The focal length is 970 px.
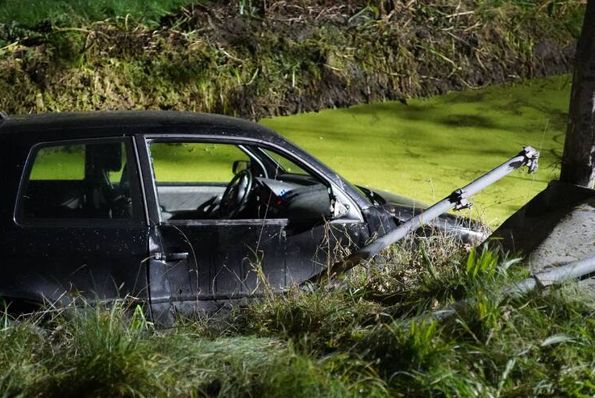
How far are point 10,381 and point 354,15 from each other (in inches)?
303

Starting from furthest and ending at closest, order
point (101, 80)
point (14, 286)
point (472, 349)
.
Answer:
point (101, 80) → point (14, 286) → point (472, 349)

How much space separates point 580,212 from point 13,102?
548 centimetres

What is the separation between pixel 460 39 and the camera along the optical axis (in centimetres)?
1074

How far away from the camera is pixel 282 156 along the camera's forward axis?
5313mm

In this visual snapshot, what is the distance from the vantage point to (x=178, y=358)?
3752 millimetres

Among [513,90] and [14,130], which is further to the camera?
[513,90]

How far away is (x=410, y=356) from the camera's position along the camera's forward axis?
3.70 meters

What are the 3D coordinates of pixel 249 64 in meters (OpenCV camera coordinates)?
(-0.48, -1.35, 9.68)

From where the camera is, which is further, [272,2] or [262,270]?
[272,2]

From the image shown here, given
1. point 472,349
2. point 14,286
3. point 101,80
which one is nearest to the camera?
point 472,349

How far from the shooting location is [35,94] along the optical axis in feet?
28.7

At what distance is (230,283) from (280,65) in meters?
5.02

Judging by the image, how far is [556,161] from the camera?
7539 millimetres

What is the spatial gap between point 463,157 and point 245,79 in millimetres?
2454

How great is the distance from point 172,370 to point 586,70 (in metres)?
3.01

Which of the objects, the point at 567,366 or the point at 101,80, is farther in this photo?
the point at 101,80

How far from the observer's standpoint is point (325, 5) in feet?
35.2

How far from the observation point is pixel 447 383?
11.5 ft

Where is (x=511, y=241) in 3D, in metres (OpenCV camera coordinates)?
(1.12, 0.22, 5.05)

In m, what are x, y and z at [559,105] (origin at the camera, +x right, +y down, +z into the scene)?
(2.70, -0.97, 9.91)

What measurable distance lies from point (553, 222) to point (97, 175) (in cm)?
244

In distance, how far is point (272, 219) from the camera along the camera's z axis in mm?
5229
